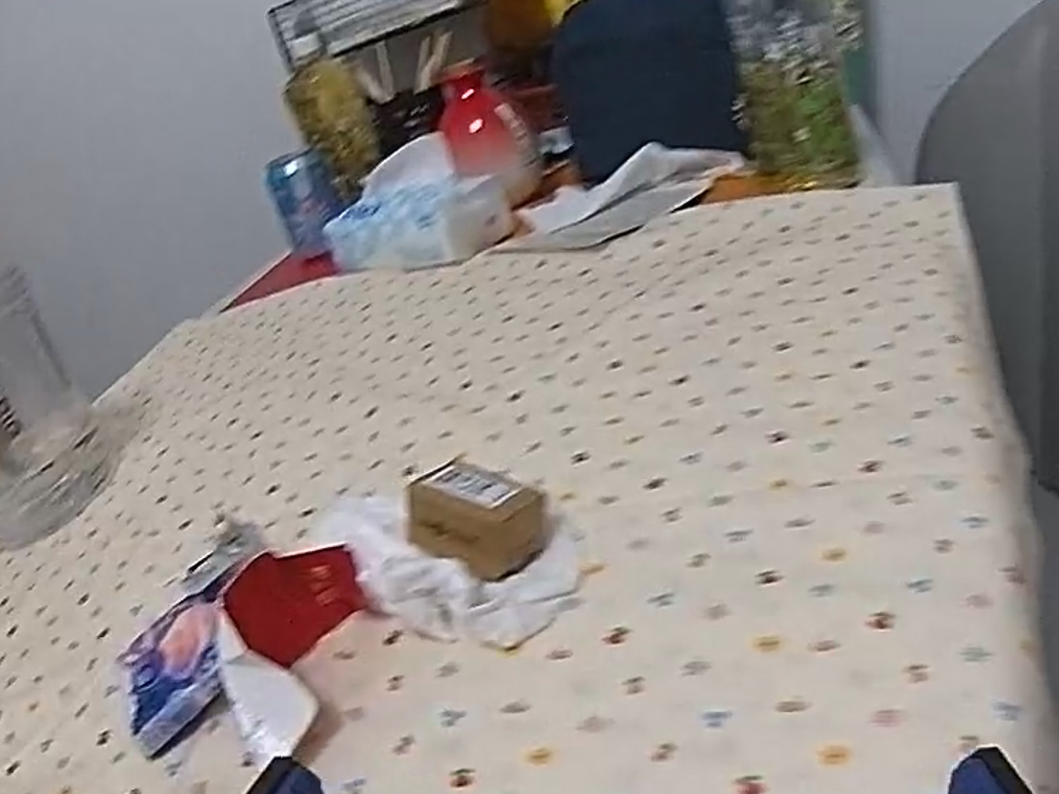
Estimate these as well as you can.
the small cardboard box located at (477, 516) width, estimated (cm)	3.7
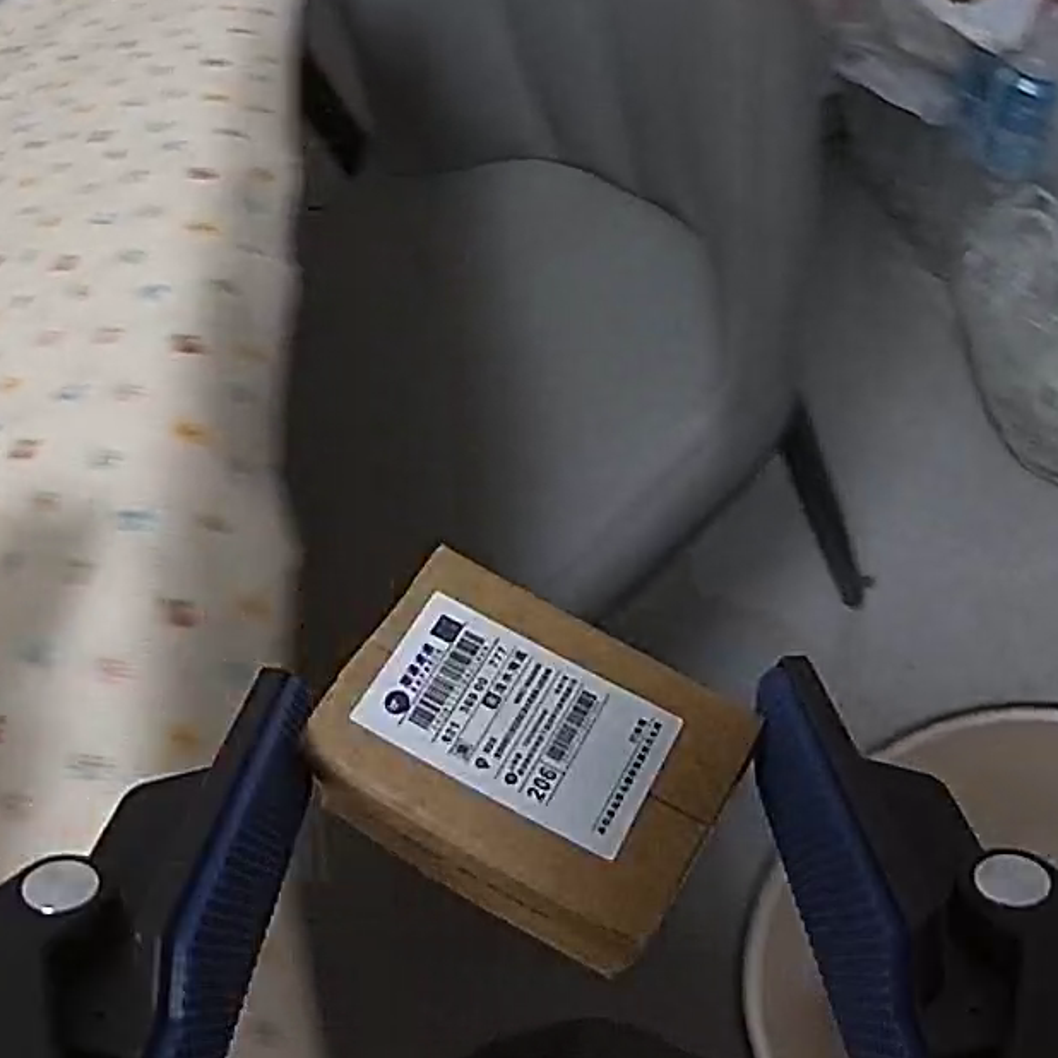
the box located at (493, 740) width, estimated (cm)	4.2
